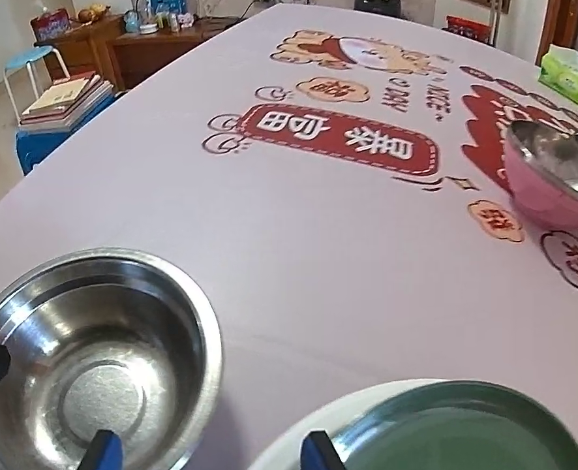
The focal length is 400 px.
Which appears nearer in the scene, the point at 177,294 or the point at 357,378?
the point at 177,294

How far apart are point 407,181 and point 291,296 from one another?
0.568 ft

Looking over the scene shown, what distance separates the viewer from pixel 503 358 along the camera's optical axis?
0.234 metres

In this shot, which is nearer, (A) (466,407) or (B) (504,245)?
(A) (466,407)

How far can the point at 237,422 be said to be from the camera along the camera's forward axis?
197 mm

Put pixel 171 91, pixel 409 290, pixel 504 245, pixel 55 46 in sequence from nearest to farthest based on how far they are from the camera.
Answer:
pixel 409 290 → pixel 504 245 → pixel 171 91 → pixel 55 46

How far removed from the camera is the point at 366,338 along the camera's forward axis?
0.788ft

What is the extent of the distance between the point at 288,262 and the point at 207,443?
136mm

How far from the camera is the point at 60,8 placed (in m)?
1.962

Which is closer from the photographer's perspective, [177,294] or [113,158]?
[177,294]

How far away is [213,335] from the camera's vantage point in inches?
7.02

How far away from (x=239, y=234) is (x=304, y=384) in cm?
12.8

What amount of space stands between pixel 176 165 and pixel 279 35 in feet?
1.489

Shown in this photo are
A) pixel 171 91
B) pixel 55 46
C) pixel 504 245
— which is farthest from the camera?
pixel 55 46

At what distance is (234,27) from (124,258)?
2.259 feet

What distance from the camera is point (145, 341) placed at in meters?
0.217

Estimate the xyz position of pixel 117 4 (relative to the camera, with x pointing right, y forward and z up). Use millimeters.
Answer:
(-987, 2155, 1601)

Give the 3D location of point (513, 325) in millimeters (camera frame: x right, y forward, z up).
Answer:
(166, 254, -53)

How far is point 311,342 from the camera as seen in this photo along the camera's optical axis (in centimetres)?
23.6

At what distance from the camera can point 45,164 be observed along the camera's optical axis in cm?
38.3

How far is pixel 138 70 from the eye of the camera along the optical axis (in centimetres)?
219.8

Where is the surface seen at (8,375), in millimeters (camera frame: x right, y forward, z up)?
(-161, 178, -74)

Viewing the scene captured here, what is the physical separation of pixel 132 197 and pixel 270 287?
157 mm
